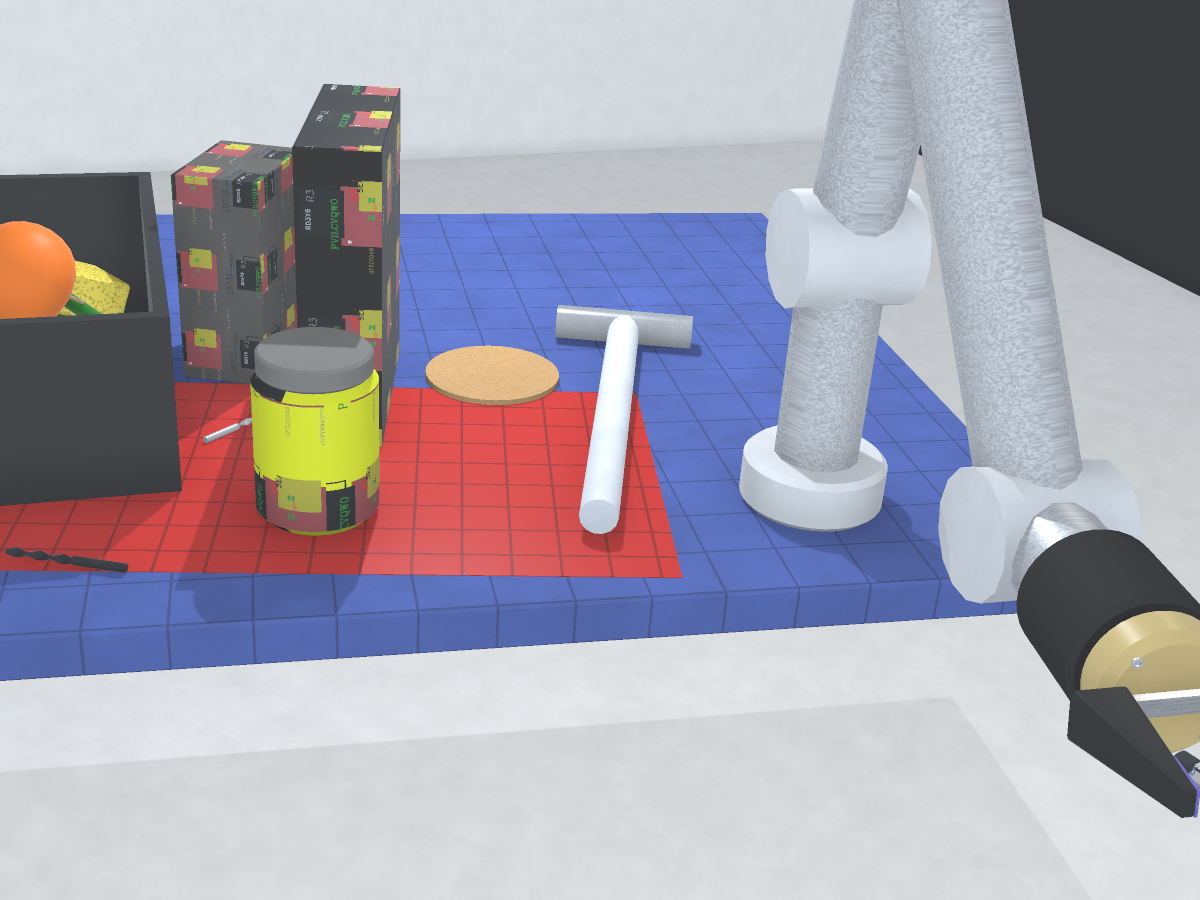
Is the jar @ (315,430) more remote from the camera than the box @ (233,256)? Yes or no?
No.
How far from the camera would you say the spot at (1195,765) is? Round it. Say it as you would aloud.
Fifty-nine centimetres.
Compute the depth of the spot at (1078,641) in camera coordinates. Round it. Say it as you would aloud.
Sixty-six centimetres.
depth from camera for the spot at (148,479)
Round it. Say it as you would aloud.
Ninety-four centimetres.
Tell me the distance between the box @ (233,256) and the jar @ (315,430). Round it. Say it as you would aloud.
Twenty-four centimetres.
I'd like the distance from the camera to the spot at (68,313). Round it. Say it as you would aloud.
One hundred four centimetres.
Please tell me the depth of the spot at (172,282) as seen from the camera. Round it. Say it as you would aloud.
One hundred twenty-seven centimetres.
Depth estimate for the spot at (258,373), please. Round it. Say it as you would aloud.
Eighty-eight centimetres.
